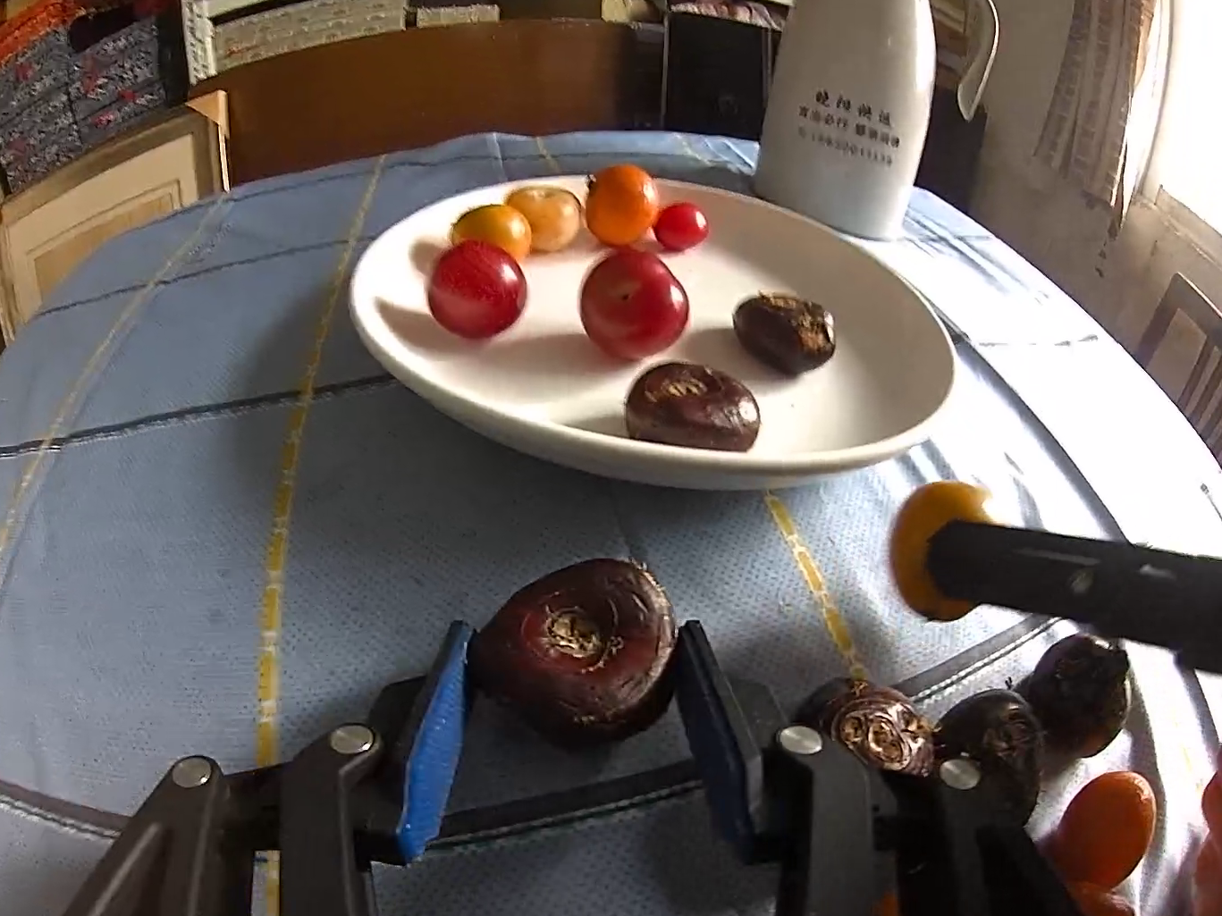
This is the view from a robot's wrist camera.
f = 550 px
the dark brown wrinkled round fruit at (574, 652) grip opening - 4 cm
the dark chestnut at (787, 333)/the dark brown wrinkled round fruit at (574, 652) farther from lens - The dark chestnut
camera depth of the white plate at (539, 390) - 19 cm
